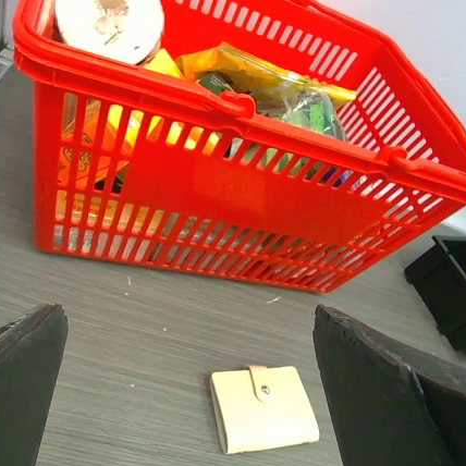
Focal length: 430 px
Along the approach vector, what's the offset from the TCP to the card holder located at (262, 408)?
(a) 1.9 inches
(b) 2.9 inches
(b)
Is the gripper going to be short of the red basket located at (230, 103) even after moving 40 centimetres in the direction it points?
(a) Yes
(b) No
(b)
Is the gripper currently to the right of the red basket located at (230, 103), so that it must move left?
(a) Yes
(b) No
(b)
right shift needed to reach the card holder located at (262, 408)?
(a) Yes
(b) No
(a)
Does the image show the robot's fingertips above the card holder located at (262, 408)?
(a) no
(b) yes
(b)
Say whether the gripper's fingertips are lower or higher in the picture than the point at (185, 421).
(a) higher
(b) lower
(a)
